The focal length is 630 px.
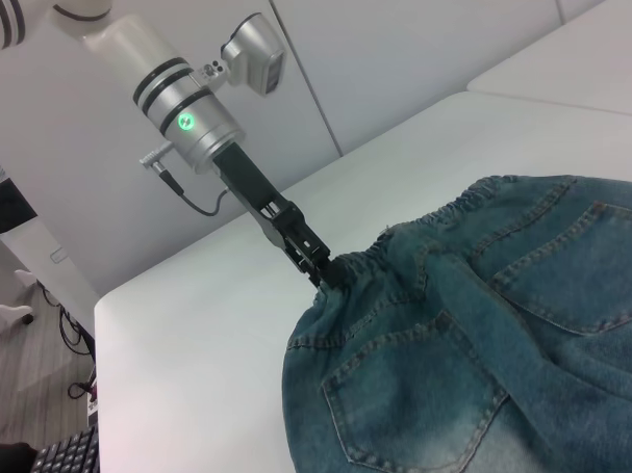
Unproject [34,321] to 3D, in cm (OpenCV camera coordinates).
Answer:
(-150.3, 45.7, 340.1)

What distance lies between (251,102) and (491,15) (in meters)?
0.359

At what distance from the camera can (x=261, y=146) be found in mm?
865

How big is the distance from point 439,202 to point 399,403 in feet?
0.929

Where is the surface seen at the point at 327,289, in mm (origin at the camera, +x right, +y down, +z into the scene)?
(10, 46, 545)

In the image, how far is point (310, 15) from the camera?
0.811m

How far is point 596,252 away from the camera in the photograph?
0.471 metres

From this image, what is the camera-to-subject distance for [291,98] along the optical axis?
33.41 inches

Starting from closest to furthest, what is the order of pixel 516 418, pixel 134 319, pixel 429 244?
pixel 516 418, pixel 429 244, pixel 134 319

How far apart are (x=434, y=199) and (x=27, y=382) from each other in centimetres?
263.5

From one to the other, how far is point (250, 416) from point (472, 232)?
247 millimetres

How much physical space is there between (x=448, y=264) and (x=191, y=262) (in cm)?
42.0

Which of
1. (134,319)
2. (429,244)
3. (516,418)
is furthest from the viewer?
(134,319)

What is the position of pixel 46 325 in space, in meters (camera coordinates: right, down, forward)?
(-1.392, 0.463, 3.282)

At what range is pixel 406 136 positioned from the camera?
2.822ft

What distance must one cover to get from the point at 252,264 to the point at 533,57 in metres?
0.504

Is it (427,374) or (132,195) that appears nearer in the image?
(427,374)

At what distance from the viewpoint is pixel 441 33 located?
87.7cm

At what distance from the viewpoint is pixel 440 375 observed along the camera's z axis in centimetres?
43.2

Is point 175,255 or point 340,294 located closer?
point 340,294

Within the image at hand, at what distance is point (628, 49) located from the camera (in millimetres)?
777

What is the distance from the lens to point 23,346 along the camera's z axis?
10.437ft

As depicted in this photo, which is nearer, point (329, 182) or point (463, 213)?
point (463, 213)
